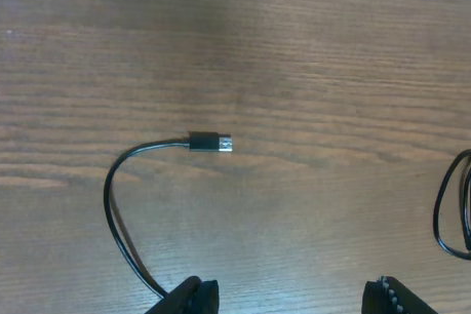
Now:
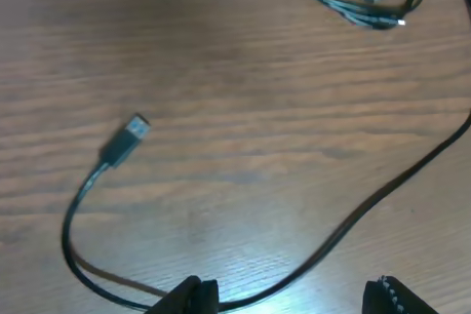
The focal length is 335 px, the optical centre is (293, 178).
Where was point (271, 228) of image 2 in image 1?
[331, 206]
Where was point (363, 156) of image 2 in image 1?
[408, 163]
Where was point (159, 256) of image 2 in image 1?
[245, 211]
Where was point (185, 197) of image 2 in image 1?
[271, 169]
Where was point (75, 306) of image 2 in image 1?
[178, 237]
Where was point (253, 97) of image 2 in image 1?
[332, 104]
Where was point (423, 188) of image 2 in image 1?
[452, 198]
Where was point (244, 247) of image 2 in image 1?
[308, 217]
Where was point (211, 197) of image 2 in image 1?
[290, 173]
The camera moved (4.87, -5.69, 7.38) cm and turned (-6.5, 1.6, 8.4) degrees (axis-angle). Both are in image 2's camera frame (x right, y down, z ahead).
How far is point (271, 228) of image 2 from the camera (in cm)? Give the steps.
Same point in image 1: (331, 206)
Lens distortion: small
With the camera's turn undone = (331, 206) rotated by (6.5, -1.6, -8.4) degrees = (322, 163)
Disparity in y = 163 - 228 = -65 px
Pixels from centre = 163 - 178 = -15 px
Depth = (focal length * move down - pixels from centre * move ahead) / disparity = (335 * (-5.69) - (-15) * 7.38) / (-65) = (-1906.15 - (-110.7)) / (-65) = -1795.45 / (-65) = 27.6 cm
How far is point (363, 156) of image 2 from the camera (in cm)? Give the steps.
Same point in image 1: (408, 163)
Lens distortion: small
With the camera's turn undone = (408, 163) rotated by (6.5, -1.6, -8.4) degrees = (393, 109)
Disparity in y = 109 - 156 = -47 px
Pixels from centre = 109 - 178 = -69 px
Depth = (focal length * move down - pixels from centre * move ahead) / disparity = (335 * (-5.69) - (-69) * 7.38) / (-47) = (-1906.15 - (-509.22)) / (-47) = -1396.93 / (-47) = 29.7 cm
